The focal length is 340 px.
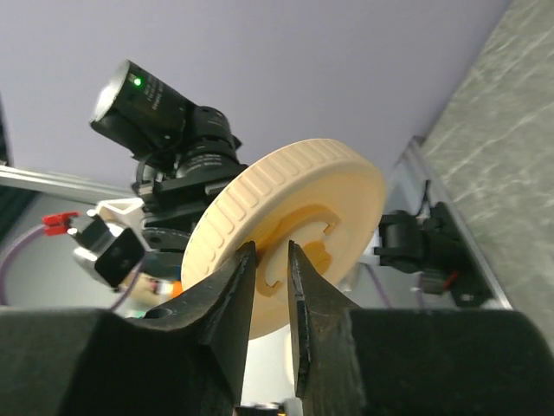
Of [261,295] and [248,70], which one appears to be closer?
[261,295]

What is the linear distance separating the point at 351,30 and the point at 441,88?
0.220 meters

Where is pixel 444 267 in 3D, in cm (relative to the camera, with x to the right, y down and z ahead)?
(26.2, 9.9, 55.0)

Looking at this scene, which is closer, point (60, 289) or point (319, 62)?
point (319, 62)

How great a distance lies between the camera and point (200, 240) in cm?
13.5

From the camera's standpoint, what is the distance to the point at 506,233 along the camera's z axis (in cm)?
48.0

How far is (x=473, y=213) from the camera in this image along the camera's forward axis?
0.549m

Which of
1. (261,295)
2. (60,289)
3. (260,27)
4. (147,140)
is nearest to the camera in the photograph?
(261,295)

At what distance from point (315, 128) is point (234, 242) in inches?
25.44

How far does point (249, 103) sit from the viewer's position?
70.0 cm

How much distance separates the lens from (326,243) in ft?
0.582

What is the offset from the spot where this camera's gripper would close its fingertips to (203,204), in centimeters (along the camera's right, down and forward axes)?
(-5.2, -1.9, 9.6)

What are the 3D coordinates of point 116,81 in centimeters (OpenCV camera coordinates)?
(-12.7, -9.5, 25.7)

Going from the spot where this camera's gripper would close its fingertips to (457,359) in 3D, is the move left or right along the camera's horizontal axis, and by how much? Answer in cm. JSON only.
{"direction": "right", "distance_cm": 2.1}

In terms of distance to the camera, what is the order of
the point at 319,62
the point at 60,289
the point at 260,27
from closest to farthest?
the point at 260,27 → the point at 319,62 → the point at 60,289

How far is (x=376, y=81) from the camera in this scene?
66.7 centimetres

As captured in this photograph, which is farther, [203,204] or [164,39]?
[164,39]

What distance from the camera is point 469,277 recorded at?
524mm

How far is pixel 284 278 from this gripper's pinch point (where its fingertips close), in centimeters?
2.9

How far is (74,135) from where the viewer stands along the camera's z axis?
75.2cm

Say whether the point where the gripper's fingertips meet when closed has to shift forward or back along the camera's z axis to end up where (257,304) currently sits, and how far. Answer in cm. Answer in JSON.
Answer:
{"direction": "forward", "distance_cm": 2.1}

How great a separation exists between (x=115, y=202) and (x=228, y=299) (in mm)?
208

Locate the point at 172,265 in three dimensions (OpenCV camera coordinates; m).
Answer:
(-0.088, 0.047, 0.269)

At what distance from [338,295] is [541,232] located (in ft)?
1.529

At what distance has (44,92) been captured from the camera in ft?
2.242

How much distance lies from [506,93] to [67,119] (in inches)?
32.89

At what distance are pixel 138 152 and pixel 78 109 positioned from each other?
553 mm
